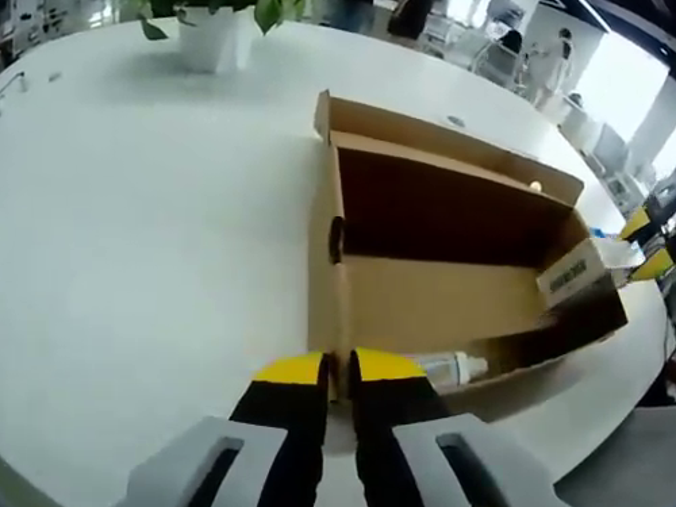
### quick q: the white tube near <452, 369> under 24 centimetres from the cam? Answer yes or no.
Yes.

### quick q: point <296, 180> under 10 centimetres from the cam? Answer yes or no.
No.

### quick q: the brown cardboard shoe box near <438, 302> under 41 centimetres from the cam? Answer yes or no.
Yes.

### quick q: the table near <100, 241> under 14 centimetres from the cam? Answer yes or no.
No.

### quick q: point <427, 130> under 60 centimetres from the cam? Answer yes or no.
Yes.

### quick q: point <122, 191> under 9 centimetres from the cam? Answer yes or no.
No.

